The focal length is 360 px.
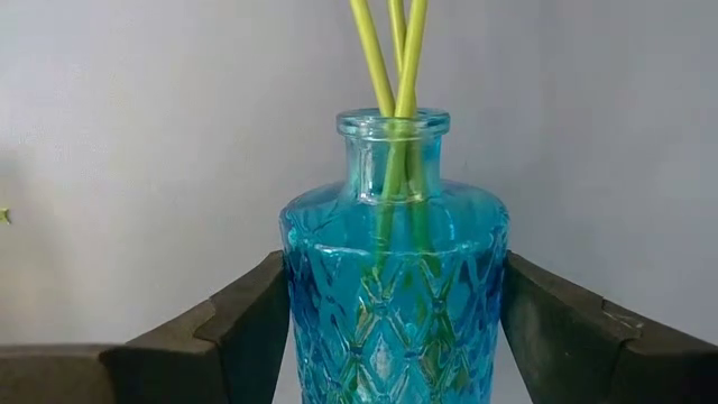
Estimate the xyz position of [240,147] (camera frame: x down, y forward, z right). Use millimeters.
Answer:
(-24, 149, -50)

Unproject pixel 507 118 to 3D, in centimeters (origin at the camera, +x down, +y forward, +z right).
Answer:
(-3.3, 13.7, 5.5)

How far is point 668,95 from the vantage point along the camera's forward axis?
5.14 inches

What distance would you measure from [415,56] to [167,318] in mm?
153

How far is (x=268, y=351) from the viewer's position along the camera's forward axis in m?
0.08

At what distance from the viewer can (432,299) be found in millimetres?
81

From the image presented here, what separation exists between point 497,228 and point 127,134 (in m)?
0.15

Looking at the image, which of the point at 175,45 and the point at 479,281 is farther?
the point at 175,45

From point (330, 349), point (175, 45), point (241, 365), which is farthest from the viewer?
point (175, 45)

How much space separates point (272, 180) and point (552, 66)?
0.12m

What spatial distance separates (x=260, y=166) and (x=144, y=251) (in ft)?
0.22

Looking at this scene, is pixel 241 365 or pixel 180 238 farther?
pixel 180 238

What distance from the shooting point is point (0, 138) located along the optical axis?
0.16 meters

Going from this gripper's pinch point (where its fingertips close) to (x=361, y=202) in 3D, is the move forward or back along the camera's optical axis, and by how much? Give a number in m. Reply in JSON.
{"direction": "back", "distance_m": 0.018}

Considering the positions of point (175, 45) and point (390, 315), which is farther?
point (175, 45)

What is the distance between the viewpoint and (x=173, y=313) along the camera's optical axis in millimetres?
163

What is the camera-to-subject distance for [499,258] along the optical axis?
0.09m

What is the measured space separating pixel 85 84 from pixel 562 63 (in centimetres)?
19.1

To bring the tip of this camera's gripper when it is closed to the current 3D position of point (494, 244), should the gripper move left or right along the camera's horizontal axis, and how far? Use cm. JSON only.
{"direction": "right", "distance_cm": 2.1}

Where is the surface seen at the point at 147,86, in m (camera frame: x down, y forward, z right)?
(-0.049, 0.149, -0.089)

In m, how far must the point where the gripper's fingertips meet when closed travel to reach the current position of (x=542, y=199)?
0.07

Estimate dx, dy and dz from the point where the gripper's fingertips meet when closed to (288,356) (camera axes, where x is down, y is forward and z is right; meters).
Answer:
(0.047, 0.050, -0.042)

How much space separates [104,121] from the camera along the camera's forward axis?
6.03 inches

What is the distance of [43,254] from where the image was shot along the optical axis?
0.543 feet

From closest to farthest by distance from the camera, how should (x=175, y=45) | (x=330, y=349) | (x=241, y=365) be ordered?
(x=241, y=365) → (x=330, y=349) → (x=175, y=45)

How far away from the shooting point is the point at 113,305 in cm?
16.6

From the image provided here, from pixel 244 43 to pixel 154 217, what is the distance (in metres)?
0.08
